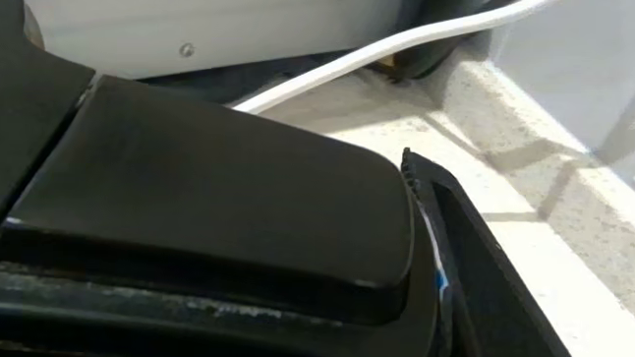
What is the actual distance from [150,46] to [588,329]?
28.7 centimetres

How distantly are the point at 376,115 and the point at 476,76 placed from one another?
7.3cm

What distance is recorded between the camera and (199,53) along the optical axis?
378 millimetres

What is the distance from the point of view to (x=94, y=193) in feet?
0.23

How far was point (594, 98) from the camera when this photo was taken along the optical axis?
379 millimetres

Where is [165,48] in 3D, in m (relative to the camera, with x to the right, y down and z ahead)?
(-0.088, -0.075, 0.365)

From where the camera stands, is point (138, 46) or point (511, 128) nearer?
point (138, 46)

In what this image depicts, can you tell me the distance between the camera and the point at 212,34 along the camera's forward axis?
14.71 inches

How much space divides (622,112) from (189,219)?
1.146 feet

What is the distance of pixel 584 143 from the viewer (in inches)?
15.39

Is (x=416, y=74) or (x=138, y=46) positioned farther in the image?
(x=416, y=74)

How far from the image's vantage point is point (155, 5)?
0.34 m

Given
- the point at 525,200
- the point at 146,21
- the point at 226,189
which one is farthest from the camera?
the point at 525,200

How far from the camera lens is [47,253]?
6.4 centimetres

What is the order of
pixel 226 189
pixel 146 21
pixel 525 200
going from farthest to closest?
pixel 525 200 > pixel 146 21 > pixel 226 189

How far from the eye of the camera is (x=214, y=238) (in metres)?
0.07

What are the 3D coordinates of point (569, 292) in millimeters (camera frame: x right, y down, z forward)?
(142, 65, 363)

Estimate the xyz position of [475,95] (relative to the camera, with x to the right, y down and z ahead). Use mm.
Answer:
(108, -57, 448)

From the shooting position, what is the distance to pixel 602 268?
37.1 cm

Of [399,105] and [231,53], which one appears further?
[399,105]

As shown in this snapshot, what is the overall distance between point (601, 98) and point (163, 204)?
0.36 m

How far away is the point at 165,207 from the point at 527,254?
343 millimetres

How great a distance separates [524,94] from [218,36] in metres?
0.20
